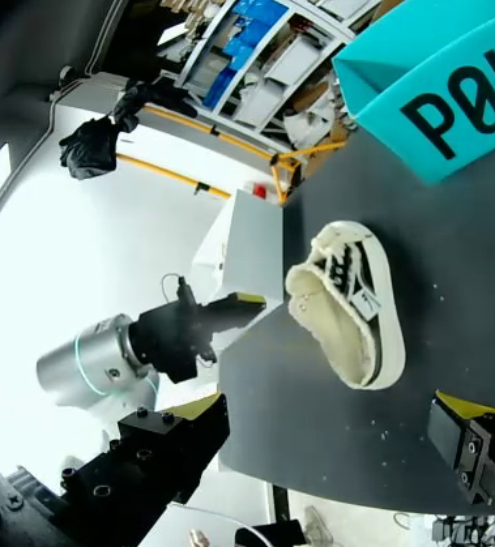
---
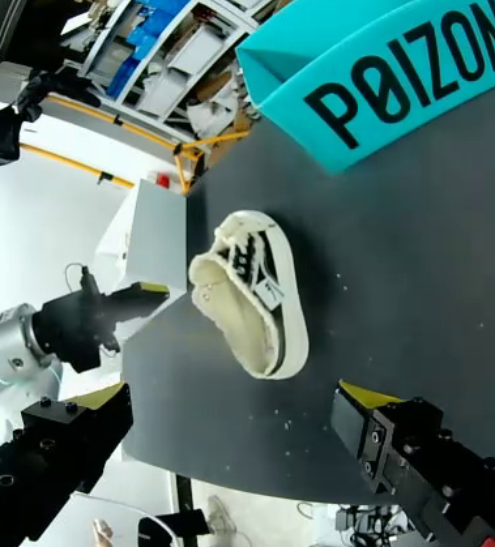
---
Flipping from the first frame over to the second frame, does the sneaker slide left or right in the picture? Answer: left
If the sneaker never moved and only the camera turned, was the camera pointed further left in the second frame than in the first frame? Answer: no
